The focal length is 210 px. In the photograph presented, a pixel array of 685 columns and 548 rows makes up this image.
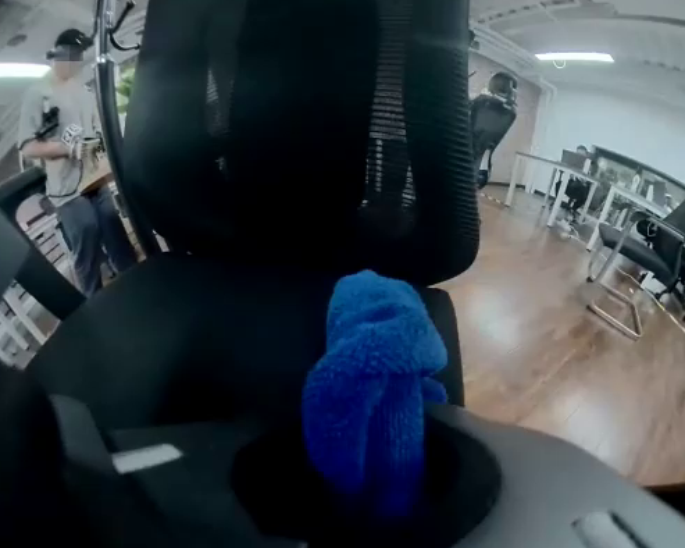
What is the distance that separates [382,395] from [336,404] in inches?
0.61

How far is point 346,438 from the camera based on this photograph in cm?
5.9

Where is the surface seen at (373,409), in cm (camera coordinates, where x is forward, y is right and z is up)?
(6.1, 0.9, -4.5)

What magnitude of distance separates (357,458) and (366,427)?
0.012m

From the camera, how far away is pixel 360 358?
66 mm

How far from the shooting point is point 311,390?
0.222 feet

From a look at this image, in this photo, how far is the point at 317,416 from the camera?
6.4 cm

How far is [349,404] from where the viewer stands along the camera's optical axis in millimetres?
61

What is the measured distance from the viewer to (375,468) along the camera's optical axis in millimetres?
55

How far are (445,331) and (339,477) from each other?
0.135 m

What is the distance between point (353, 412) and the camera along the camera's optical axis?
0.199 feet

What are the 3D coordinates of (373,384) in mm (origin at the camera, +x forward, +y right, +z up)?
(62, 9, -36)

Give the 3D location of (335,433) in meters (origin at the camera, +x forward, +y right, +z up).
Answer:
(0.060, -0.004, -0.053)

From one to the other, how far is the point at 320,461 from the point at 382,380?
0.128 ft

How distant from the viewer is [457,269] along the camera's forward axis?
0.602 ft

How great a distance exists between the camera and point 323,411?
0.208 feet
